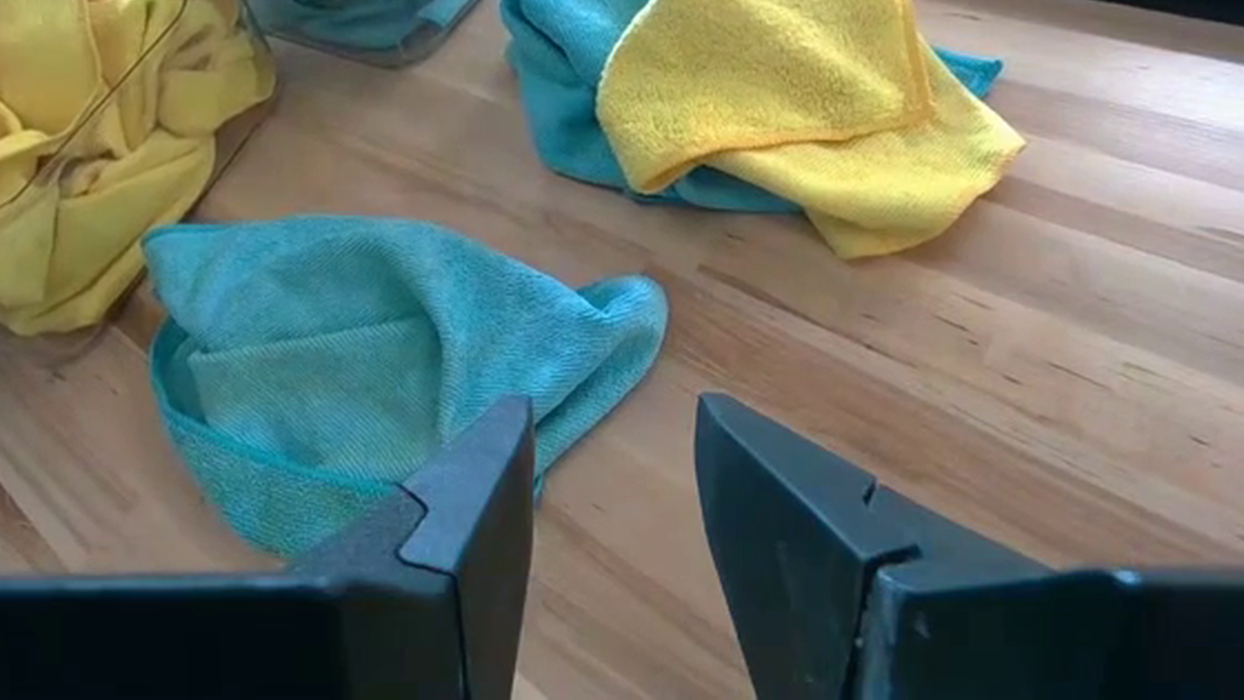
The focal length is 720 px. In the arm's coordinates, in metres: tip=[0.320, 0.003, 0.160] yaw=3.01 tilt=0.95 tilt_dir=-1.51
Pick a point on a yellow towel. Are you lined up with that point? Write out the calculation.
Yellow towel: pixel (776, 81)
Where the gripper would land if lowered straight down: (712, 611)
Error right in the picture: about 0.053 m
Error up in the picture: about 0.206 m
Picture right, in the arm's axes = (cos(yaw), sin(yaw)) = (cos(3.01), sin(3.01)) = (-0.991, 0.131)
Picture up, in the arm's axes = (-sin(yaw), cos(yaw)) = (-0.131, -0.991)
Move = error right * picture right + error up * picture up = 0.053 * (-0.991, 0.131) + 0.206 * (-0.131, -0.991) = (-0.080, -0.197) m
Target = tip + move = (0.320, 0.003) + (-0.080, -0.197) = (0.240, -0.194) m
Distance to move = sqrt((-0.080)^2 + (-0.197)^2) = 0.213 m
Lined up (within 0.02 m)? 0.213 >= 0.02, so no
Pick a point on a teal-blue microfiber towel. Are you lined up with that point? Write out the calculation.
Teal-blue microfiber towel: pixel (356, 325)
Where the gripper would land if lowered straight down: (712, 611)
Error right in the picture: about -0.143 m
Error up in the picture: about 0.121 m
Picture right, in the arm's axes = (cos(yaw), sin(yaw)) = (cos(3.01), sin(3.01)) = (-0.991, 0.131)
Picture up, in the arm's axes = (-sin(yaw), cos(yaw)) = (-0.131, -0.991)
Move = error right * picture right + error up * picture up = -0.143 * (-0.991, 0.131) + 0.121 * (-0.131, -0.991) = (0.126, -0.139) m
Target = tip + move = (0.320, 0.003) + (0.126, -0.139) = (0.446, -0.136) m
Distance to move = sqrt(0.126^2 + (-0.139)^2) = 0.188 m
Lined up (within 0.02 m)? 0.188 >= 0.02, so no
